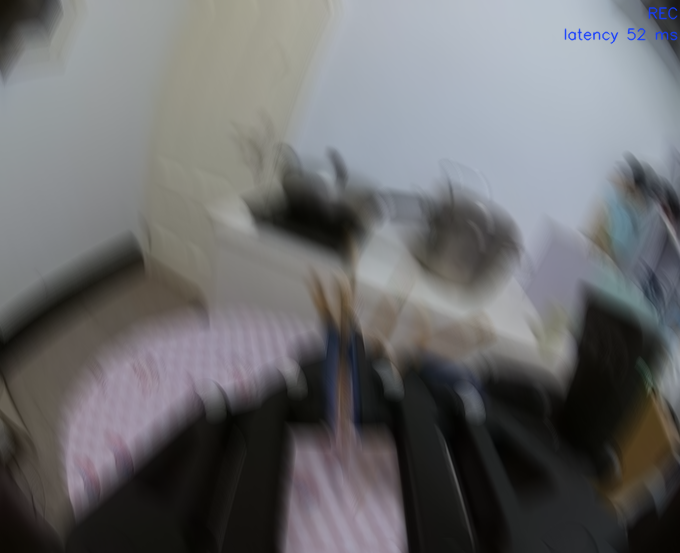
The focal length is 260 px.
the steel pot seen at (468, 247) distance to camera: 23.7 in.
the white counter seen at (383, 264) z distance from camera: 26.5 in.
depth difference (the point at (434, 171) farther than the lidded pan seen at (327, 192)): 10.5 in.
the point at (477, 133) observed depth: 30.2 in.
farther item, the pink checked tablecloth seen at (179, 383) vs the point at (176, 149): The point at (176, 149).
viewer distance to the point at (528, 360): 20.6 in.
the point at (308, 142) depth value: 36.4 in.
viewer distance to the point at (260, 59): 32.0 in.
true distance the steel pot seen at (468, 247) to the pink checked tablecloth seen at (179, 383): 25.8 in.
